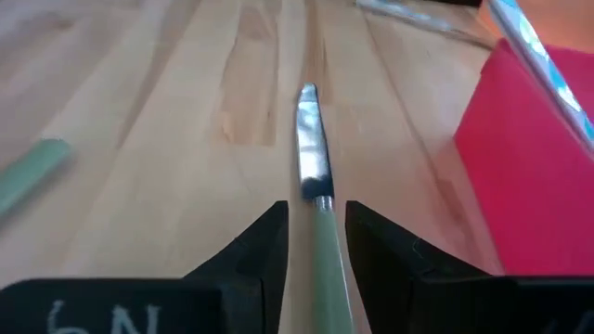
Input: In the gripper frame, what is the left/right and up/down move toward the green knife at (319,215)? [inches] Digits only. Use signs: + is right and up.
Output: (0.1, -0.9)
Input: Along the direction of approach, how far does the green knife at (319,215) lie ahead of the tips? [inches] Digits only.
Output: 1.6
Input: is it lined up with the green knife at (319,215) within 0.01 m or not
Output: No.
